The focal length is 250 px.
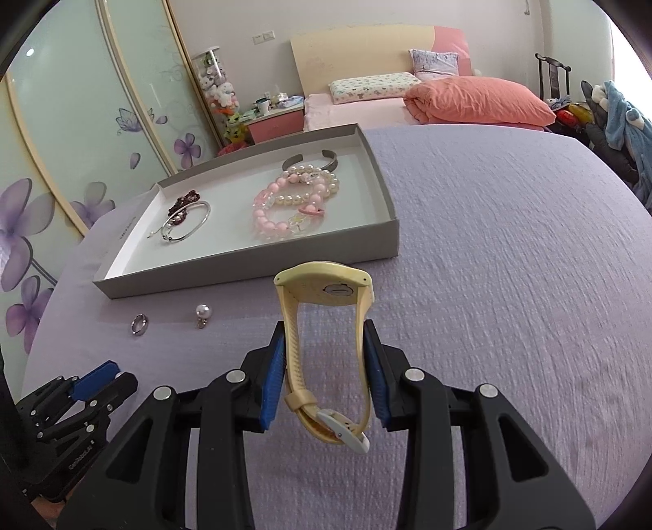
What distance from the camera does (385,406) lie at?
0.221ft

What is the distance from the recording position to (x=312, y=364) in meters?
0.14

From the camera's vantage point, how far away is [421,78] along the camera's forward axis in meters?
1.39

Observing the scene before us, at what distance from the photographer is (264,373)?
80 mm

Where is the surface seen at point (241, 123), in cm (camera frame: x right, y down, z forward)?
(-66.7, -112.7, 170.4)

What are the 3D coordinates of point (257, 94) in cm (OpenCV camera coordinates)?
(-57.8, -144.7, 172.2)

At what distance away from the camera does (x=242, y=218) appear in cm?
24.9

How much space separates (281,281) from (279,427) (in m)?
0.08

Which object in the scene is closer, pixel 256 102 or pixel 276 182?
pixel 276 182

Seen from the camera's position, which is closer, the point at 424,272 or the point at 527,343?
the point at 527,343

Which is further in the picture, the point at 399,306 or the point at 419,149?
the point at 419,149

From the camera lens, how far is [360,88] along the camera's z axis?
4.466 ft

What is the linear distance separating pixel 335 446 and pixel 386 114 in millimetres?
1436

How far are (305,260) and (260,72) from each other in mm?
2182

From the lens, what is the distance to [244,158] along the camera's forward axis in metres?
0.32

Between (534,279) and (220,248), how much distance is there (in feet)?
0.88

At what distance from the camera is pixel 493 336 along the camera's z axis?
0.12 m
